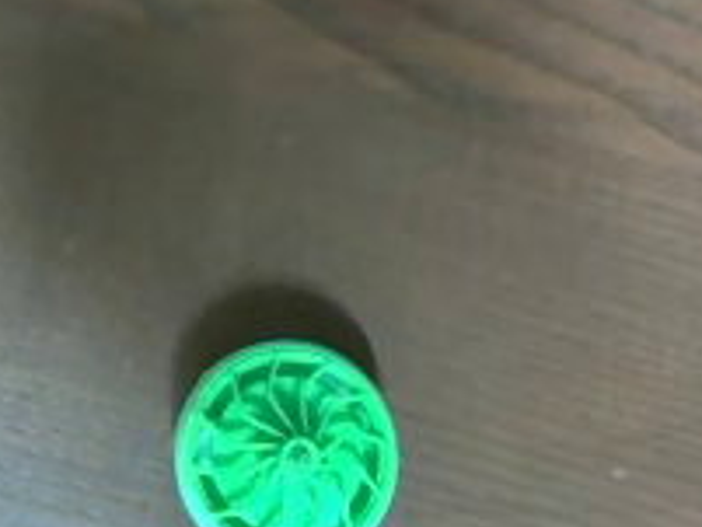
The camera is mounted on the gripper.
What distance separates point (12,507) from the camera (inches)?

10.8 inches

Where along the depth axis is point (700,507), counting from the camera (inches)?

12.4 inches

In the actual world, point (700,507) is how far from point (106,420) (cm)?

15.4 centimetres

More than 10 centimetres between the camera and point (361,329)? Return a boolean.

true

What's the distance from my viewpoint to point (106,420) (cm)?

28.1 centimetres

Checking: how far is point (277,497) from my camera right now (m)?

0.262 metres

